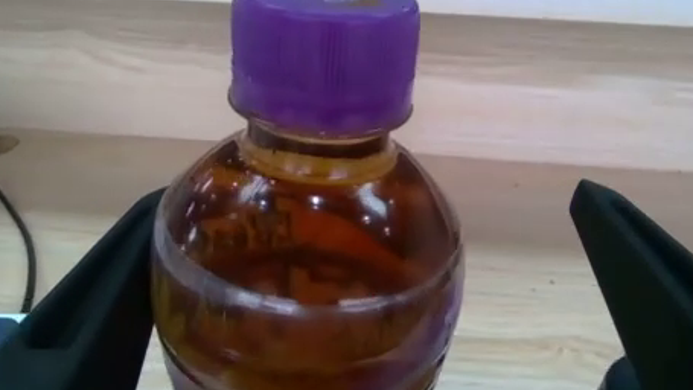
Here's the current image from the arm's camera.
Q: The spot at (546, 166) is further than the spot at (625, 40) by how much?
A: approx. 0.07 meters
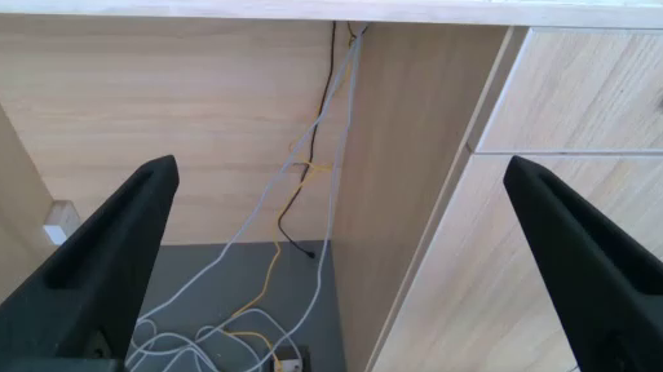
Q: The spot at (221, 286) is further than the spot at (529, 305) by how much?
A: approx. 0.55 meters
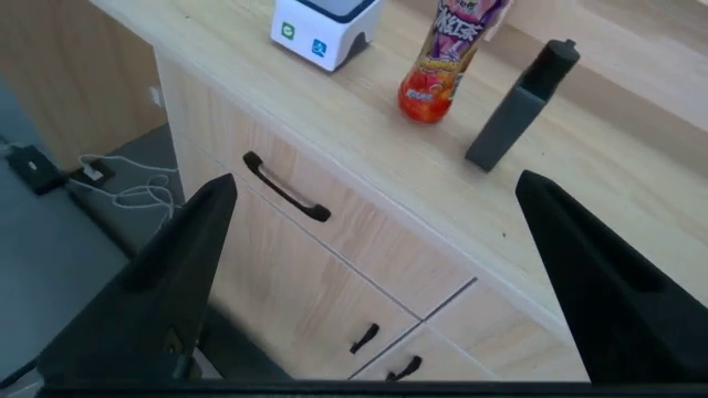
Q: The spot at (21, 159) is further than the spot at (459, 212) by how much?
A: approx. 0.95 meters
